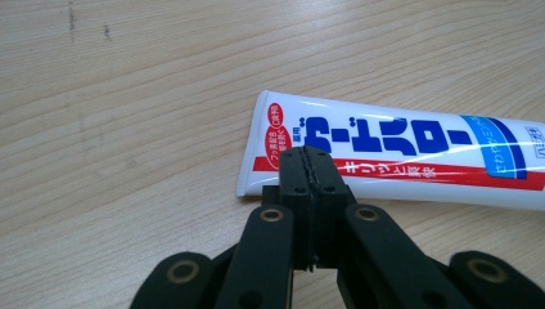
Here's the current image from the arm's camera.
The depth gap between the spot at pixel [188, 160] and the farther spot at pixel [467, 50] is 4.2 centimeters.
Of the spot at pixel [183, 142] and the spot at pixel [311, 41], the one with the larger depth is the spot at pixel [311, 41].
Looking through the camera, the spot at pixel [360, 156] is about 12.2 centimeters away.
The real-world distance between the spot at pixel [183, 142] and the spot at pixel [18, 264] is approximately 8.6 centimeters.
